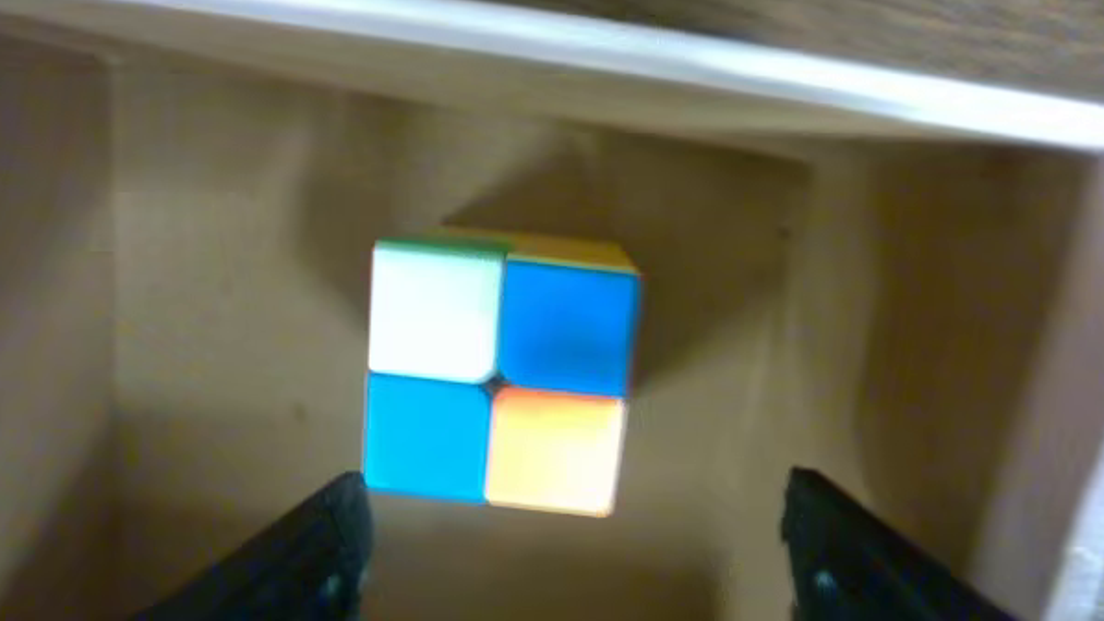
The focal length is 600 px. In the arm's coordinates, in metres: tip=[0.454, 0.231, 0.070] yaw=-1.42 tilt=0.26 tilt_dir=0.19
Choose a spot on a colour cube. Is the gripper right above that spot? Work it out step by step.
Colour cube: at (503, 307)
Where the gripper would land: (562, 445)
Offset right in the image ~ -0.011 m
Offset up in the image ~ 0.027 m
Image right, in the arm's axes = (cos(yaw), sin(yaw)) = (cos(-1.42), sin(-1.42)) = (0.150, -0.989)
Image up, in the arm's axes = (-sin(yaw), cos(yaw)) = (0.989, 0.150)
Move = offset right * image right + offset up * image up = -0.011 * (0.150, -0.989) + 0.027 * (0.989, 0.150) = (0.025, 0.015) m
Goal = tip + move = (0.454, 0.231) + (0.025, 0.015) = (0.479, 0.246) m
Distance to move = sqrt(0.025**2 + 0.015**2) = 0.029 m
Lined up (within 0.02 m)? 0.029 >= 0.02, so no
